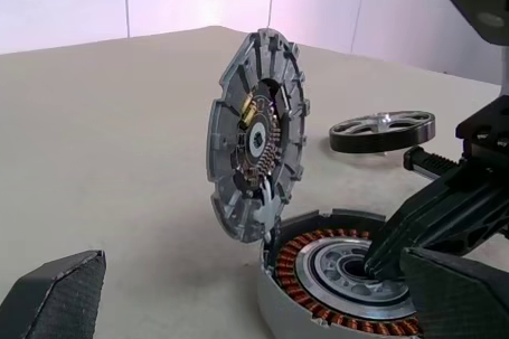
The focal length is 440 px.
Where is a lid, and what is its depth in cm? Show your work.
Position in the image: (255, 135)
Edge pixels: (246, 242), (267, 29)
Span in the image = sqrt((267 - 246)^2 + (242 - 29)^2) = 214 px
Physical span: about 7.3 cm
Distance = focal length * physical span / span in the image = 440 * 7.3 / 214 = 15.0 cm
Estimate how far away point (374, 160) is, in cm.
33.3
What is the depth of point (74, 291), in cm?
8.1
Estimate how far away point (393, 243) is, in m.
0.173
